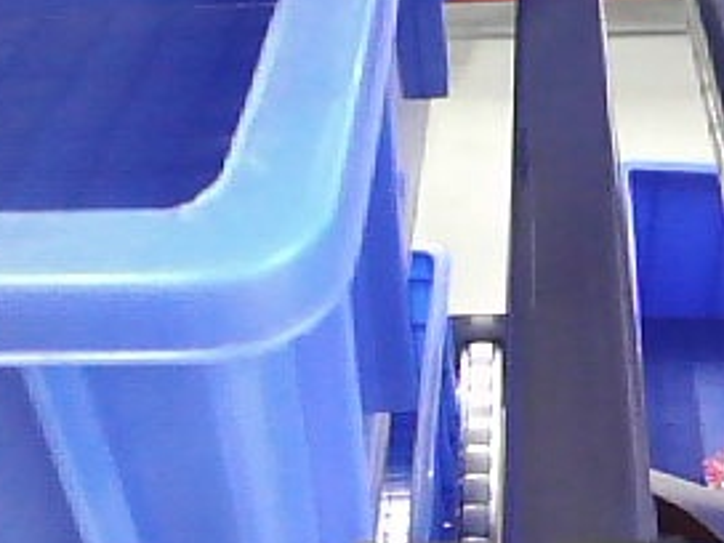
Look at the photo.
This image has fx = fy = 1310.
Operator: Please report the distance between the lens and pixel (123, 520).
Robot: Roughly 22.2 centimeters from the viewpoint.
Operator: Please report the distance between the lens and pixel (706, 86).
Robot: Roughly 57.8 centimeters from the viewpoint.
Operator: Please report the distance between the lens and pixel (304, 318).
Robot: Roughly 18.9 centimeters from the viewpoint.
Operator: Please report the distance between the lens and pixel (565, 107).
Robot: Roughly 48.4 centimeters from the viewpoint.
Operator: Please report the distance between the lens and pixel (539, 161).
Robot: Roughly 45.7 centimeters from the viewpoint.
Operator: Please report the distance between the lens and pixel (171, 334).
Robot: Roughly 18.5 centimeters from the viewpoint.
